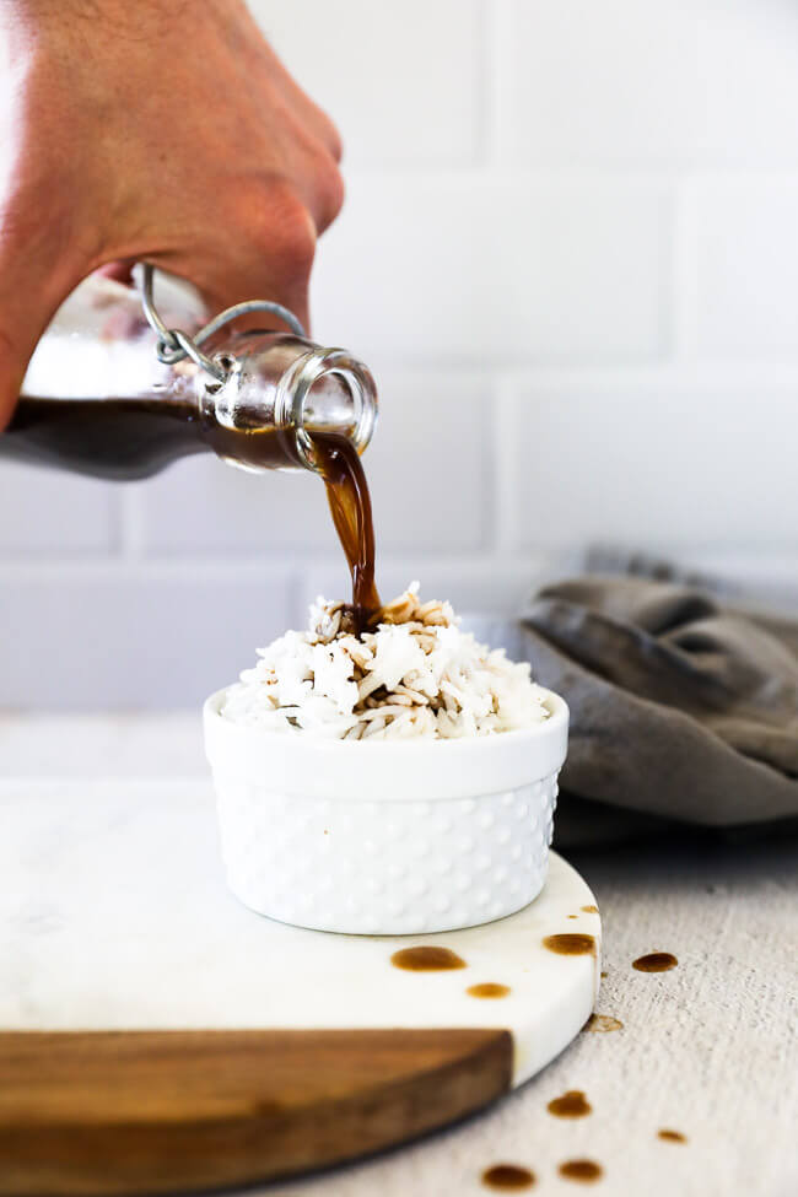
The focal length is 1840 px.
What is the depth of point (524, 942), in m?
0.445
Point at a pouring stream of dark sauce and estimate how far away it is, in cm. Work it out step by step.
Position in the image: (350, 518)
Endpoints: (333, 435), (367, 626)
Size in pixels = sqrt((367 - 333)^2 + (626 - 435)^2) = 194 px
Physical size: about 5.2 cm
Distance = focal length * physical size / size in pixels = 1840 * 5.2 / 194 = 49.3 cm
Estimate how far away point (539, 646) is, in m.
0.545
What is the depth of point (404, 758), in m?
0.437
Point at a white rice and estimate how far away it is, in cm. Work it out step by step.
Position in the image: (386, 680)
Endpoints: (233, 685), (540, 688)
Size in pixels = sqrt((540 - 233)^2 + (688 - 685)^2) = 307 px
Physical size: about 7.6 cm
Distance = focal length * physical size / size in pixels = 1840 * 7.6 / 307 = 45.6 cm
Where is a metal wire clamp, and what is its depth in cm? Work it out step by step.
Position in the image: (190, 345)
Endpoints: (147, 322), (305, 335)
Size in pixels = sqrt((305 - 147)^2 + (335 - 322)^2) = 159 px
Physical size: about 4.2 cm
Distance = focal length * physical size / size in pixels = 1840 * 4.2 / 159 = 48.6 cm
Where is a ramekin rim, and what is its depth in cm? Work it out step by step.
Position in the image: (394, 745)
Endpoints: (203, 716), (566, 726)
Size in pixels = sqrt((566 - 203)^2 + (726 - 716)^2) = 363 px
Physical size: about 8.9 cm
Distance = focal length * physical size / size in pixels = 1840 * 8.9 / 363 = 45.1 cm
